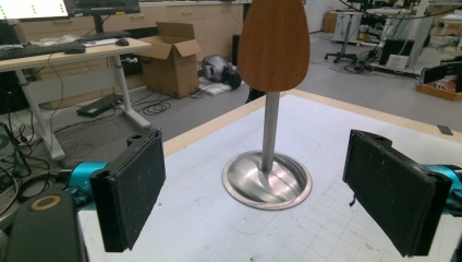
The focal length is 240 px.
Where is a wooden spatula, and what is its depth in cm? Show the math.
Position in the image: (274, 55)
Endpoints: (239, 45), (308, 45)
Size in pixels = 308 - 239 = 69 px
Actual size ≈ 7.2 cm
Distance from the camera = focal length · actual size / size in pixels = 240 · 7.2 / 69 = 25.0 cm
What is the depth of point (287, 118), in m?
0.591
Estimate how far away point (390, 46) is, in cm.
309.8
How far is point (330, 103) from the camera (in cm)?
71.3
